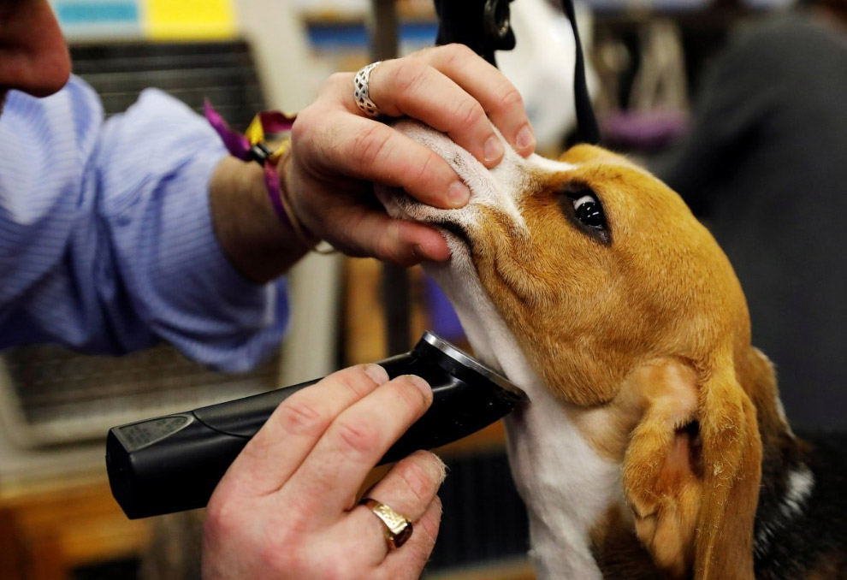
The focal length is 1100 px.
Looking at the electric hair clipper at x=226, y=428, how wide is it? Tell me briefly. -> The electric hair clipper at x=226, y=428: about 1.9 in.
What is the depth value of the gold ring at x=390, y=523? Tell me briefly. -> The depth is 16.6 in.
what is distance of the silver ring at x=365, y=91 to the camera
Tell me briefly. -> 19.0 in or so.
